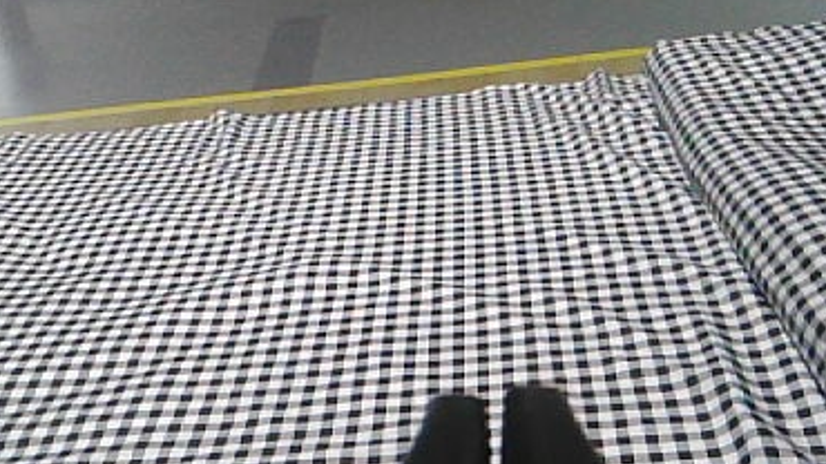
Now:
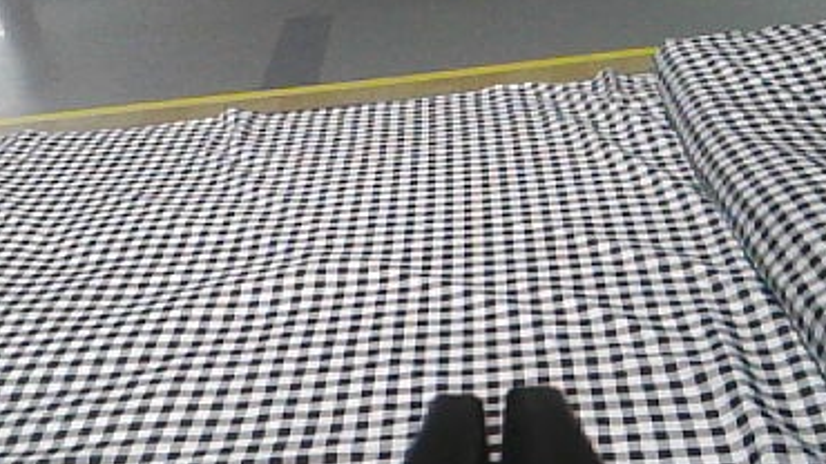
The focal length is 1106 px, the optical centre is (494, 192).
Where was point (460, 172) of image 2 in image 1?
[452, 174]
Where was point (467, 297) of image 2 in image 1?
[458, 300]
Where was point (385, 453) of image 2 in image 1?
[375, 458]
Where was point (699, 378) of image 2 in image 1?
[691, 380]
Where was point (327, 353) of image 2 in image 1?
[317, 357]
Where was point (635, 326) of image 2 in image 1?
[626, 329]
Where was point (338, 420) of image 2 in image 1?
[328, 425]
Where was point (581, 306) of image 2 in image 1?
[572, 309]
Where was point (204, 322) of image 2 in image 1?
[193, 326]
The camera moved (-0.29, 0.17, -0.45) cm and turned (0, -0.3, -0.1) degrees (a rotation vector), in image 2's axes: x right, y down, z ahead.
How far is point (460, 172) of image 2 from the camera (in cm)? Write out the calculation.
Match in image 1: (452, 174)
Lens distortion: small
Without the rotation = (452, 174) rotated by (0, 0.3, 0.1) degrees = (458, 174)
Disparity in x = 458 - 460 = -2 px, too small to triangulate
Depth ≈ 128.3 cm
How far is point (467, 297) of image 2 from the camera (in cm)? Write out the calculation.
Match in image 1: (458, 300)
Lens distortion: small
Without the rotation = (458, 300) rotated by (0, 0.3, 0.1) degrees = (464, 300)
Disparity in x = 464 - 467 = -3 px, too small to triangulate
Depth ≈ 102.9 cm
